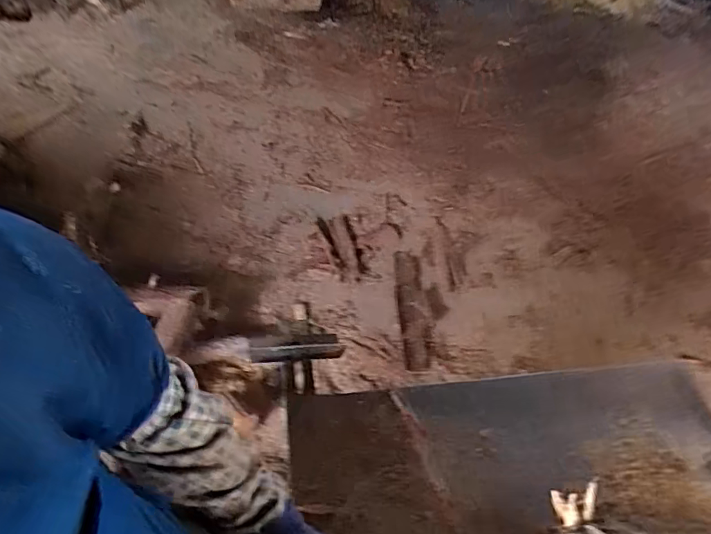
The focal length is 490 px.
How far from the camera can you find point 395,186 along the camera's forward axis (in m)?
2.066

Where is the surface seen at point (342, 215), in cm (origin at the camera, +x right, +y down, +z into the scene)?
(-5.4, -20.6, 194.0)

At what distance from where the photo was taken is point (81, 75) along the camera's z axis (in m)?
2.112

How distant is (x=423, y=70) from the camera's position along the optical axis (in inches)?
90.57

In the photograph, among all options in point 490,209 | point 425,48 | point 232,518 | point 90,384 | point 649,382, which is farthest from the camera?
point 425,48

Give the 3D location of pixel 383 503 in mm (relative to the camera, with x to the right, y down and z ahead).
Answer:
(41, 345, 708)

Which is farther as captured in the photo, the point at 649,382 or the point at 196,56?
the point at 196,56

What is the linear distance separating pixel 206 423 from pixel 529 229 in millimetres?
1788

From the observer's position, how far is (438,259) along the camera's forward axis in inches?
74.15

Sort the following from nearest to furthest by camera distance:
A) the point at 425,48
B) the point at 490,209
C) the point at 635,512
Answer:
1. the point at 635,512
2. the point at 490,209
3. the point at 425,48

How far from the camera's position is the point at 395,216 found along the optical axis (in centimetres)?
196.6

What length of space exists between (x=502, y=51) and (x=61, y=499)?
2.393 m

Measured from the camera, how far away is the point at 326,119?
213.2cm

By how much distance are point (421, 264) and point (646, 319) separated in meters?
0.863

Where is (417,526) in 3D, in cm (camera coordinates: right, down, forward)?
(8.9, 37.2, 69.4)

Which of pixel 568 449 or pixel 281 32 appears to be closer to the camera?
pixel 568 449

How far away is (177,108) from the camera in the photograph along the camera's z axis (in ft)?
6.869

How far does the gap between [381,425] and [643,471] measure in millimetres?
422

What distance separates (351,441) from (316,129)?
1586 millimetres

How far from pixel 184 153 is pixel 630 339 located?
1.860 m

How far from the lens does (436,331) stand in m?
1.710

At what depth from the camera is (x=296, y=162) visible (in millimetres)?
2028
